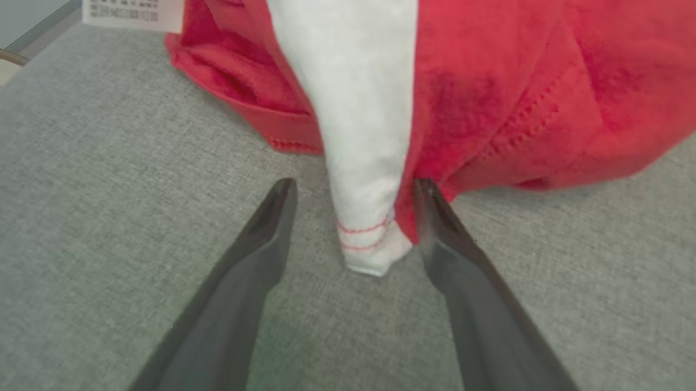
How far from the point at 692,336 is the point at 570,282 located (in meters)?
0.039

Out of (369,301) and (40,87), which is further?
(40,87)

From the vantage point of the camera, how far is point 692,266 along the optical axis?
10.5cm

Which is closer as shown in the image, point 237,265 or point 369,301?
point 237,265

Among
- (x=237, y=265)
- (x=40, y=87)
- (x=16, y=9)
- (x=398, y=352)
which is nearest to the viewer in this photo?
(x=237, y=265)

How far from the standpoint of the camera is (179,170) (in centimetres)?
11.3

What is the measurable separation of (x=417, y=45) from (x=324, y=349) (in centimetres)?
8.2

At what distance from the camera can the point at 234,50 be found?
0.362 ft

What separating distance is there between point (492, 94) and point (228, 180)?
0.085 meters

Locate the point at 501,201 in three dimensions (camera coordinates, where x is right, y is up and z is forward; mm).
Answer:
(51, -2, 110)

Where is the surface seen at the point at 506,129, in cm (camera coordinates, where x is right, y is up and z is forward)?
(3.9, 1.6, 8.1)

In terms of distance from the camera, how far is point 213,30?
0.112 m

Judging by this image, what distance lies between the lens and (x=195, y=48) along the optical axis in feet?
0.389

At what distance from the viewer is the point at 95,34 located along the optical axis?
141mm

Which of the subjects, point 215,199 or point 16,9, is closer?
point 215,199

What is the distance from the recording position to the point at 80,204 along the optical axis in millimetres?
109

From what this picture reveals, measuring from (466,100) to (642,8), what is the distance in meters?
0.054

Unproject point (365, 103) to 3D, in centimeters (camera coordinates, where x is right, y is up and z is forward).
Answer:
(0.4, 2.1, 7.3)

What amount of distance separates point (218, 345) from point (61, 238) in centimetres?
8.2

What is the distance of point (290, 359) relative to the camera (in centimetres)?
9.3

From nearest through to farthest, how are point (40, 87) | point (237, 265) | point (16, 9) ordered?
1. point (237, 265)
2. point (40, 87)
3. point (16, 9)

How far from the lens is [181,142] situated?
0.384 feet

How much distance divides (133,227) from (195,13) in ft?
0.250
